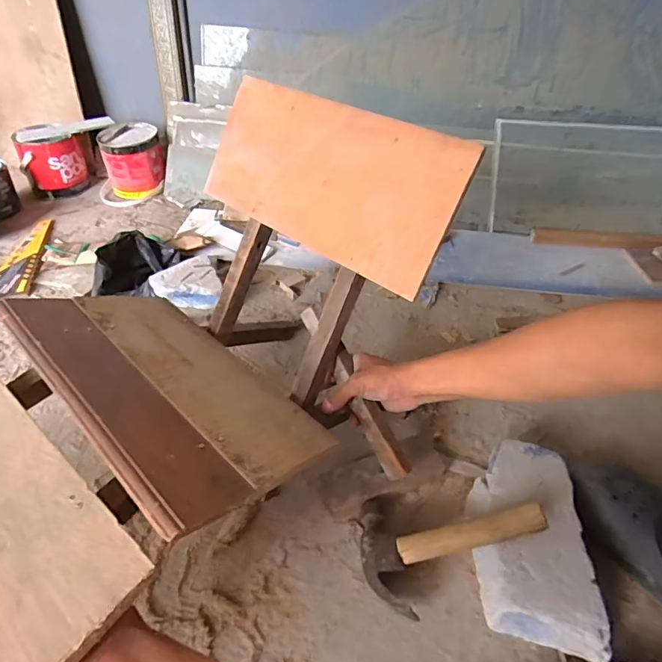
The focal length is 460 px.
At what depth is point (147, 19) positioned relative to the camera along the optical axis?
3.352ft

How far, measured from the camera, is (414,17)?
3.366 feet

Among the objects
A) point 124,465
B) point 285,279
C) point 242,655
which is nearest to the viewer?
point 124,465

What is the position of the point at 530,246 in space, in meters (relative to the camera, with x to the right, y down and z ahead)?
(0.496, -0.218, 1.125)

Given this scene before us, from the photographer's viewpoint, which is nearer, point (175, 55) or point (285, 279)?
point (285, 279)

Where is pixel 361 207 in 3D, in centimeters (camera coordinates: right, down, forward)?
(3.5, -14.8, 51.7)

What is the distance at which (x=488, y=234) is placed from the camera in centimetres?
114.7

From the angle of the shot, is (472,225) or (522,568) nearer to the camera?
(522,568)

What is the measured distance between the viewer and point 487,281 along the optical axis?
1041 mm

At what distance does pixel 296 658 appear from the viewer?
0.539m

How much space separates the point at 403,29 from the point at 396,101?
0.607 ft

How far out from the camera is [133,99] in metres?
1.198

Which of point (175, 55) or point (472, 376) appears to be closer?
point (472, 376)

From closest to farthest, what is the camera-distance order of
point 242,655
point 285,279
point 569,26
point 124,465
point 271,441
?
1. point 124,465
2. point 271,441
3. point 242,655
4. point 285,279
5. point 569,26

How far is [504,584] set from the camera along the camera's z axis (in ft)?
1.758

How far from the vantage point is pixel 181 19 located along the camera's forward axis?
104.8 cm

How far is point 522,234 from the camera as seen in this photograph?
3.869 ft

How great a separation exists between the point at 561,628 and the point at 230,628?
347mm

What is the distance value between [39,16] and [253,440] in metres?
1.226

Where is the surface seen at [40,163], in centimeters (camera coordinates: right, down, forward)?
(-73.5, -43.0, 109.2)

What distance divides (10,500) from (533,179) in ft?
4.091

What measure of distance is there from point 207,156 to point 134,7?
1.270ft

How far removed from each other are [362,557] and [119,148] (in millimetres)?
1045
